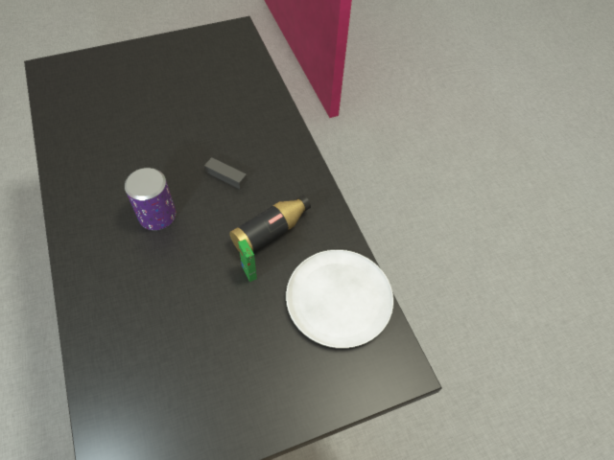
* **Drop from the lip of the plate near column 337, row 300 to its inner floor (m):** 0.01
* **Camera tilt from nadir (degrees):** 33
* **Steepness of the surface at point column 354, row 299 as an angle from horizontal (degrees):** 0
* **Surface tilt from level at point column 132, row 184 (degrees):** 0
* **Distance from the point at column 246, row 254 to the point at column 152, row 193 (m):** 0.21
